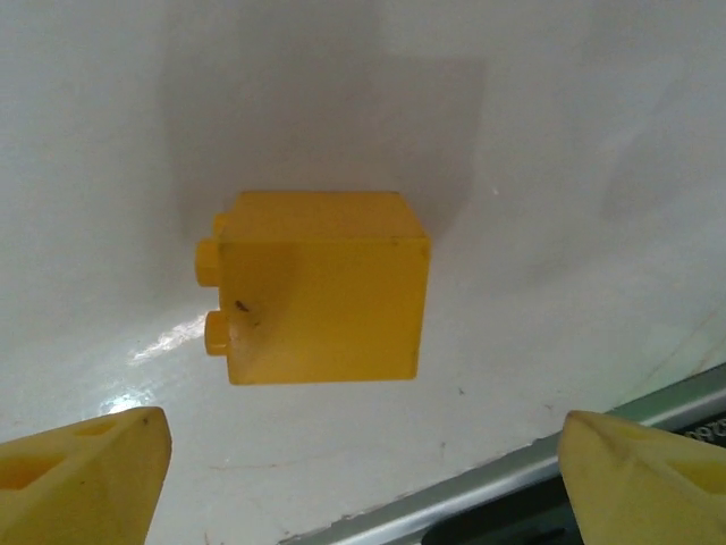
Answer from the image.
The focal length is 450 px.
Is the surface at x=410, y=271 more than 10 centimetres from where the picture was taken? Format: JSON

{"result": false}

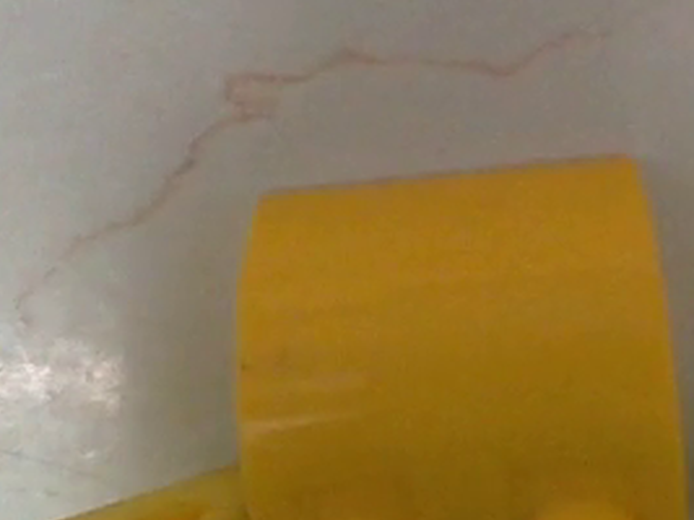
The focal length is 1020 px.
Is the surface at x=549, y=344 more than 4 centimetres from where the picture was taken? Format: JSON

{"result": true}

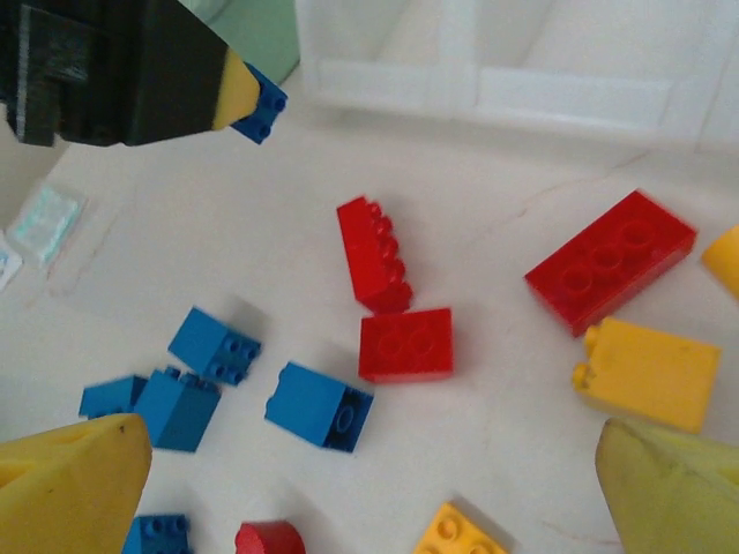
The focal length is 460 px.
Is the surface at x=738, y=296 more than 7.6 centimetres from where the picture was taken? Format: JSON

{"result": true}

